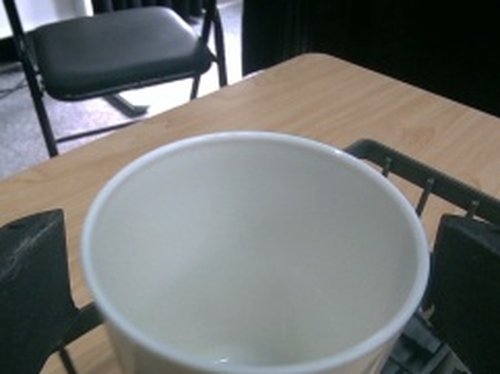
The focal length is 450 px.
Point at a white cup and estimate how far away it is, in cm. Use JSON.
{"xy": [257, 248], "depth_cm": 13.9}
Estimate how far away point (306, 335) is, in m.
0.143
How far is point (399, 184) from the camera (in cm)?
34.7
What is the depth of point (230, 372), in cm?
7.0
